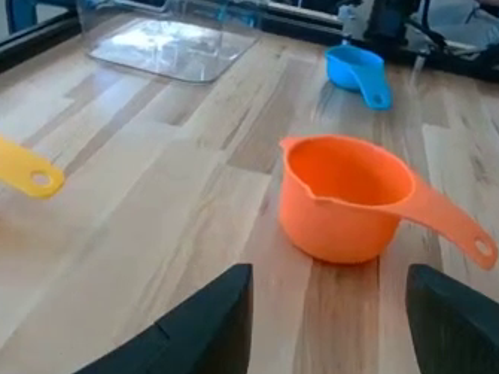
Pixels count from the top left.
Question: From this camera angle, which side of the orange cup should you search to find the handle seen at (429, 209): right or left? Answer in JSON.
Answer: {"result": "right"}

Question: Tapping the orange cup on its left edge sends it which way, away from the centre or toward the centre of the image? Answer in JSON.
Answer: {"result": "away from the centre"}

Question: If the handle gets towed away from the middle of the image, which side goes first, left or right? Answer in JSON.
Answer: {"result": "right"}

